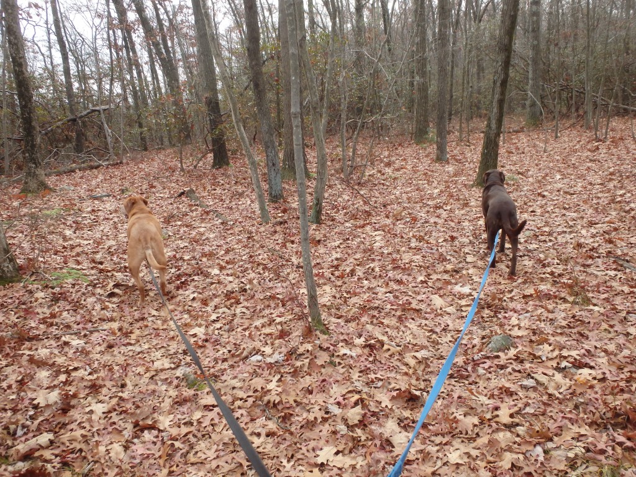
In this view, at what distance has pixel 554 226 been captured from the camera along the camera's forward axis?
7.47 meters

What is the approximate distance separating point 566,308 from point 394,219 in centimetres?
482

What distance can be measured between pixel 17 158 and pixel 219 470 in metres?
18.9

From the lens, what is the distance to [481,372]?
394 centimetres

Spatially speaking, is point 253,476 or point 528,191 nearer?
point 253,476

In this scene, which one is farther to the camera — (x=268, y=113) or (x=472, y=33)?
(x=472, y=33)

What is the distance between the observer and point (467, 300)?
5.40 meters

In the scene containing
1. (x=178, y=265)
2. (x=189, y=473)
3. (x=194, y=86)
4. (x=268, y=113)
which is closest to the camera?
(x=189, y=473)

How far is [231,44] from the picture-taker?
32.5m

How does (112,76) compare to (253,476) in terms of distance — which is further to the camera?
(112,76)

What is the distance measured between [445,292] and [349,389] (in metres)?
2.59

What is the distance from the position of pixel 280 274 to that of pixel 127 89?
2445 centimetres

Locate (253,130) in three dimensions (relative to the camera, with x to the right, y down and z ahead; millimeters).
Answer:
(-3224, -5436, 18266)

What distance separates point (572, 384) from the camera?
11.6 ft

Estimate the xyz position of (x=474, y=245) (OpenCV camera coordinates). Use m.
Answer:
(3.08, 0.14, 7.18)

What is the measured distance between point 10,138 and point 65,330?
14.8m

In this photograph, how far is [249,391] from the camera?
3902 millimetres

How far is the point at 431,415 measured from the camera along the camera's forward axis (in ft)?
11.4

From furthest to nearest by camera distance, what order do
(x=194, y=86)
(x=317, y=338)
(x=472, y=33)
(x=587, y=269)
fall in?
(x=472, y=33), (x=194, y=86), (x=587, y=269), (x=317, y=338)

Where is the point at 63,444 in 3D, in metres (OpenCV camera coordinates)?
(-2.18, 1.76, 3.11)

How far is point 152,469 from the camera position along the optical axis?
3035 millimetres

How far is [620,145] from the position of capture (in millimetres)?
13781

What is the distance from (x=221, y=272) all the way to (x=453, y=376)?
453 centimetres
